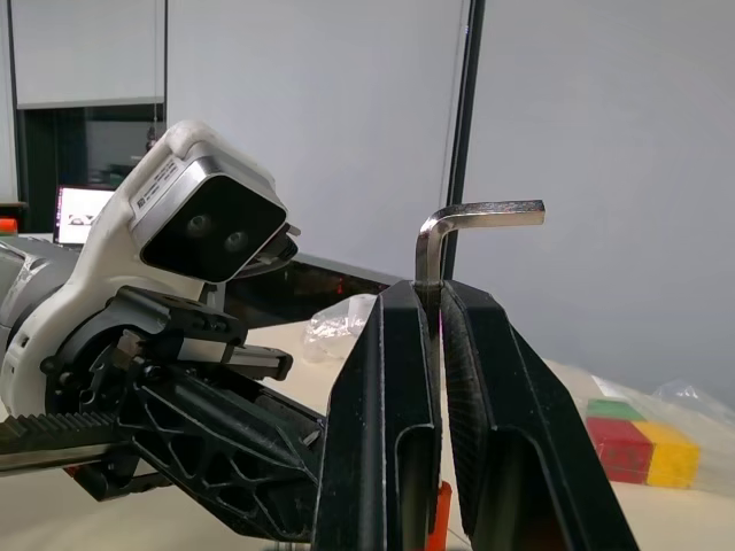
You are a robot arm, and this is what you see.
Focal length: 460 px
### how far away is the spot at (x=333, y=319) from the loose hex key near (x=477, y=215)
21.9in.

### Out of the spot at (x=333, y=319) and the spot at (x=92, y=365), which is closer in?
The spot at (x=92, y=365).

### Pick the nearer of the spot at (x=288, y=506) and the spot at (x=478, y=68).
The spot at (x=288, y=506).

